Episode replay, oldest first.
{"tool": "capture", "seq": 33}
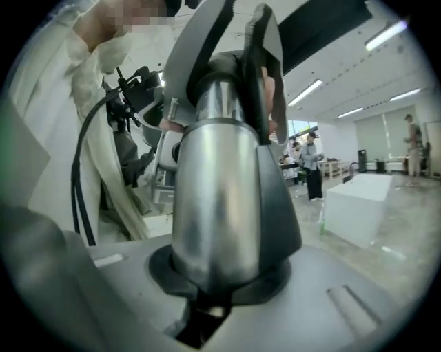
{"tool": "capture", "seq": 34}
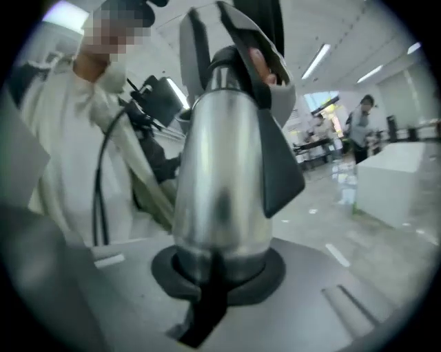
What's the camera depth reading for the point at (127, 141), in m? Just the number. 0.2
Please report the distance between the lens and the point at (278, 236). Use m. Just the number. 1.0
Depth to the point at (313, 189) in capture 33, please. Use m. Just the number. 1.9
